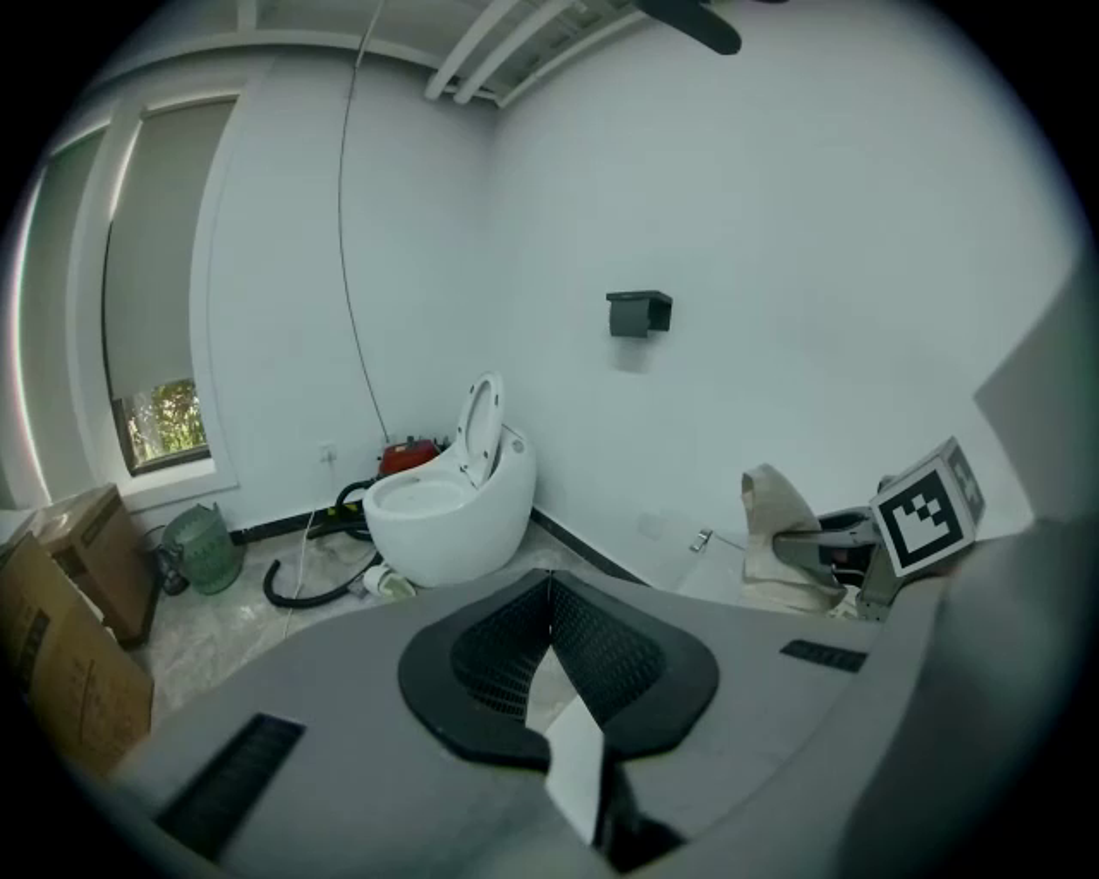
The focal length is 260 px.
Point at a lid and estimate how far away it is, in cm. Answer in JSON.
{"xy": [471, 443], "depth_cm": 107.5}
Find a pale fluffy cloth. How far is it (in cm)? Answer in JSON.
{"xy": [777, 509], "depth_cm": 21.5}
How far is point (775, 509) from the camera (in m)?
0.21
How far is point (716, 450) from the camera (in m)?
0.70
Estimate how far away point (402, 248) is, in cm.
111.5
